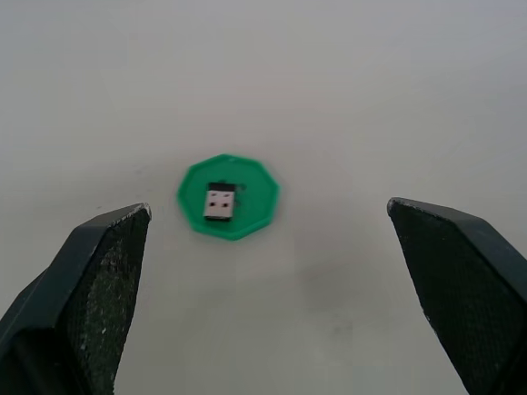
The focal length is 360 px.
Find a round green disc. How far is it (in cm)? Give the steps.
Position in the image: (257, 188)
Opposite edges: (180, 184), (275, 208)
Span in the image = sqrt((275 - 180)**2 + (208 - 184)**2) = 98 px
Actual span ~ 4.5 cm
Depth = focal length * actual span / span in the image = 360 * 4.5 / 98 = 16.5 cm
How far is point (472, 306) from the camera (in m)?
0.07
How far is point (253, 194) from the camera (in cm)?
16.5
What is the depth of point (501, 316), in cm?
6.0
